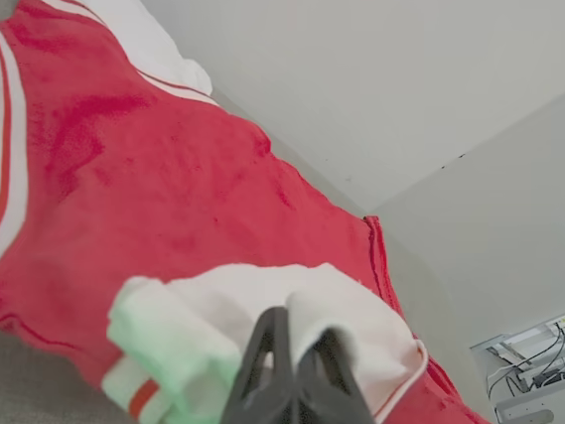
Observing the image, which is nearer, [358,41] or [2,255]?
[2,255]

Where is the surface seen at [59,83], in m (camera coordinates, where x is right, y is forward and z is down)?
(-0.122, 0.277, -0.071)

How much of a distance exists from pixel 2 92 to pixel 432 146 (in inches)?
26.12

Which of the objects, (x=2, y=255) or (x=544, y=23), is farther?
(x=544, y=23)

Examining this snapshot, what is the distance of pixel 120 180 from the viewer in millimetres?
270

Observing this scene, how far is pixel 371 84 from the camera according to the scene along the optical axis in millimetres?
684

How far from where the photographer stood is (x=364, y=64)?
658 mm

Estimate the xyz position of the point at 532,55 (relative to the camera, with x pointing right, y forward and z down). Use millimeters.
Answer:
(347, 678, -218)

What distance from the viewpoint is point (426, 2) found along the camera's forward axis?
60.2cm

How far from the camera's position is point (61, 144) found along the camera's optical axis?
0.848 ft

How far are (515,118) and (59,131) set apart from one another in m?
0.70

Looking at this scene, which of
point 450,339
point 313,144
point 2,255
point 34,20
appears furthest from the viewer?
point 313,144

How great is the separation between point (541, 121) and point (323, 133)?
1.160ft

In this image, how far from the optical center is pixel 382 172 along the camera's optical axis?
0.82 meters

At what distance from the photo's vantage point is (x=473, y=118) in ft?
2.48

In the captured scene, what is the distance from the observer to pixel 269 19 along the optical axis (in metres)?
0.59

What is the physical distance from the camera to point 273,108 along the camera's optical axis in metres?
0.69

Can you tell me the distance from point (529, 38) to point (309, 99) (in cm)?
30.5

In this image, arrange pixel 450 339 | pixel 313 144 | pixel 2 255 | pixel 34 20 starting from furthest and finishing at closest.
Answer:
pixel 313 144 > pixel 450 339 > pixel 34 20 > pixel 2 255

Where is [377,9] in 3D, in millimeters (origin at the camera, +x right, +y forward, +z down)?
(116, 601, -244)

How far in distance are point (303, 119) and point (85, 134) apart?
0.47 metres

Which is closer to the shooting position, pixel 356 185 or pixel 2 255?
pixel 2 255

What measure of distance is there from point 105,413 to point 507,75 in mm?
693
